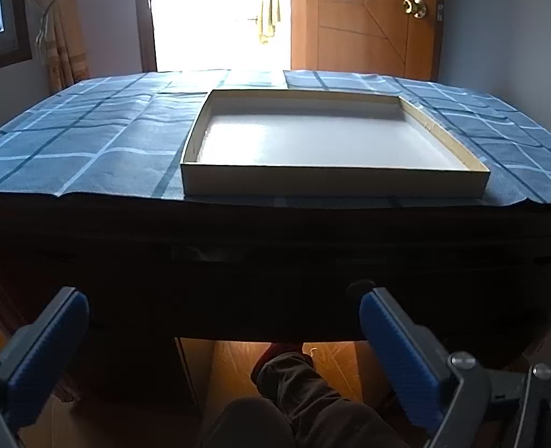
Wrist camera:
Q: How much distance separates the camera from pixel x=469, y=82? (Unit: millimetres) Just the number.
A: 831
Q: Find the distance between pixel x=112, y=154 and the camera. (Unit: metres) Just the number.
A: 0.330
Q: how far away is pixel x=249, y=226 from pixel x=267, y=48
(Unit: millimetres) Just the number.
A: 2256
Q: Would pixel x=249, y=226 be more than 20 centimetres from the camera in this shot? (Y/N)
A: Y
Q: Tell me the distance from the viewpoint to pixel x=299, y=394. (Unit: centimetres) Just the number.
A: 51.5
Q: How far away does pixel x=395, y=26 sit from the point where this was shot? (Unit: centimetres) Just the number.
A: 95.3
